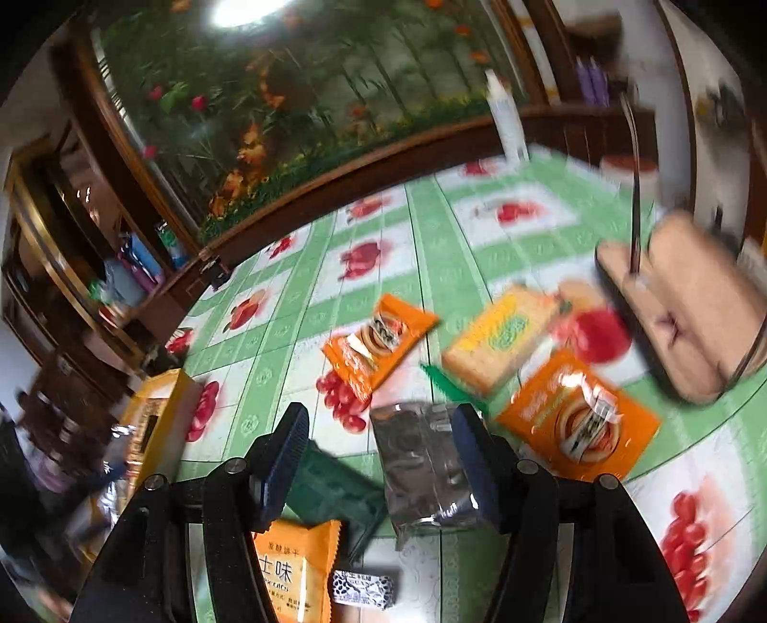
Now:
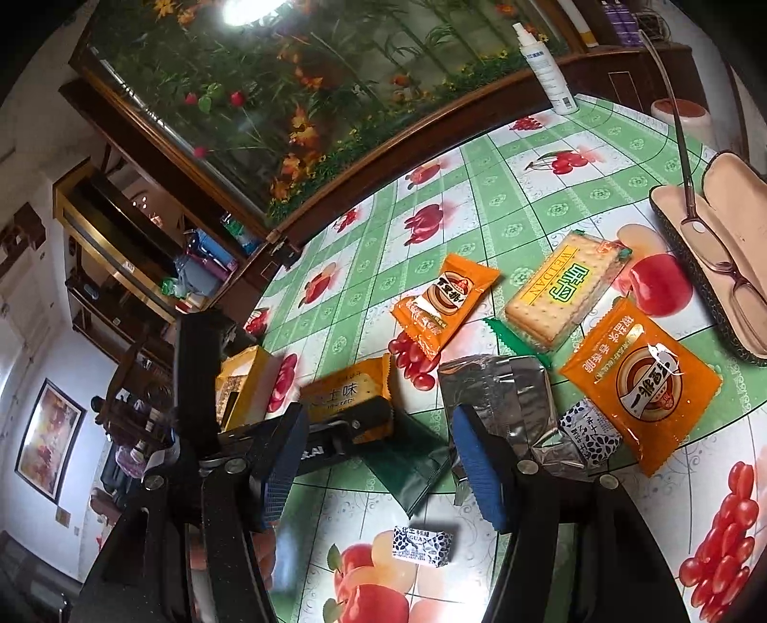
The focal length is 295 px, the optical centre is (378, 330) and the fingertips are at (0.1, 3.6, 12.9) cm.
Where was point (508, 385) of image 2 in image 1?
[445, 432]
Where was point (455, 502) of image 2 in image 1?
[396, 546]
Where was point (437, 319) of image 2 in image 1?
[370, 361]
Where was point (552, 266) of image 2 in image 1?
[492, 315]
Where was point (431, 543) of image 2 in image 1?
[374, 587]
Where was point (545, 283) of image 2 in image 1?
[484, 332]
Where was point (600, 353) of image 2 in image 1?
[538, 401]
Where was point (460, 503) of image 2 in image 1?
[401, 547]
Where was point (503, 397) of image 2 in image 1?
[440, 444]
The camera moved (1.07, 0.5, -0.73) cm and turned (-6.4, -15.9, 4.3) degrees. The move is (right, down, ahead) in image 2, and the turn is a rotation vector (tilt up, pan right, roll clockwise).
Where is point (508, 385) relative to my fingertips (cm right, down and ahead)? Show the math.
Same point in image 1: (445, 432)
Lens distortion: too large to triangulate
Depth by eye: about 14.6 cm
Right of the camera: about 7.0 cm
Down from the camera: about 2.9 cm
Offset = (right, down, depth) - fingertips = (7.0, 2.9, 14.6) - (0.1, 3.6, 12.9) = (6.9, -0.7, 1.7) cm
Between the fingers? no
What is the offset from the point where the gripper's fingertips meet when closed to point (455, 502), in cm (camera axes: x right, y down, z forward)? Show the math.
Same point in image 1: (396, 546)
Lens distortion: too large to triangulate
Depth by eye: about 13.8 cm
Right of the camera: about 4.2 cm
Down from the camera: about 9.5 cm
Offset = (right, down, depth) - fingertips = (4.2, 9.5, 13.8) - (0.1, 3.6, 12.9) = (4.1, 5.9, 0.9) cm
Between the fingers? no
